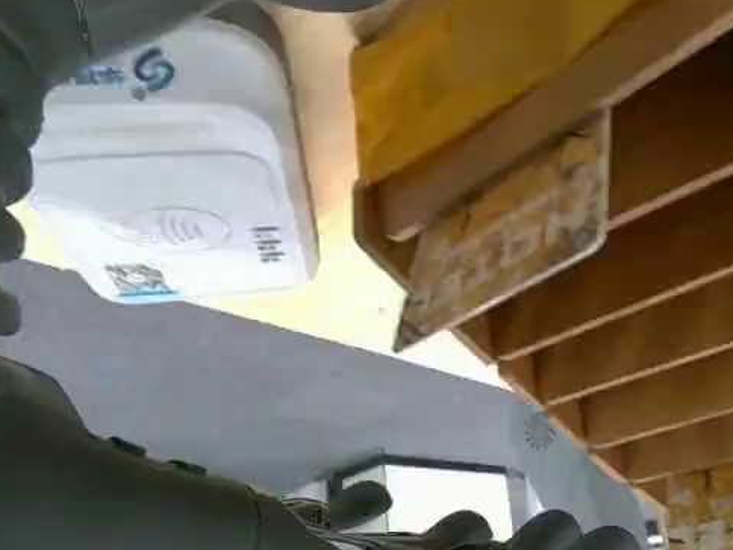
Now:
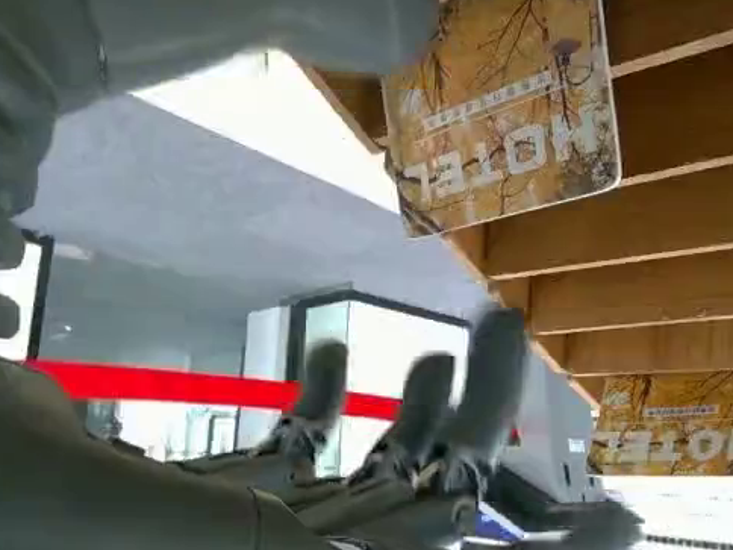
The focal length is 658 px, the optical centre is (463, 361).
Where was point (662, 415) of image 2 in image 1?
[729, 503]
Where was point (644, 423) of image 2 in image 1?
[714, 514]
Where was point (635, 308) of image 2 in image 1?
[679, 408]
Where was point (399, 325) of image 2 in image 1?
[434, 479]
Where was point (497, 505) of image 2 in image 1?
out of view
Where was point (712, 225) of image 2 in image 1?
[732, 322]
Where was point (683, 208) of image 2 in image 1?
[703, 313]
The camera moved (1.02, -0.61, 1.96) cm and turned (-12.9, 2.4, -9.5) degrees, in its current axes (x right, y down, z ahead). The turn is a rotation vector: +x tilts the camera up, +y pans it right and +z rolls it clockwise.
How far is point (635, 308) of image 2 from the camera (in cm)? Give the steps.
Match in image 1: (679, 408)
Lens distortion: small
With the camera's turn undone = (679, 408) rotated by (12.9, -2.4, 9.5) degrees = (651, 293)
Disparity in x = 651 - 635 = 16 px
Pixels from centre = 651 - 463 = 188 px
Depth = (focal length × move right - pixels from centre × move ahead) / disparity = (658 × 1.02 - 188 × 1.96) / 16 = (671.16 - 368.48) / 16 = 302.68 / 16 = 18.9 cm
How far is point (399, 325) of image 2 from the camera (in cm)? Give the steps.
Match in image 1: (434, 479)
Lens distortion: small
With the camera's turn undone = (434, 479) rotated by (12.9, -2.4, 9.5) degrees = (400, 322)
Disparity in y = 322 - 325 = -3 px, too small to triangulate
Estimated depth ≈ 367.0 cm
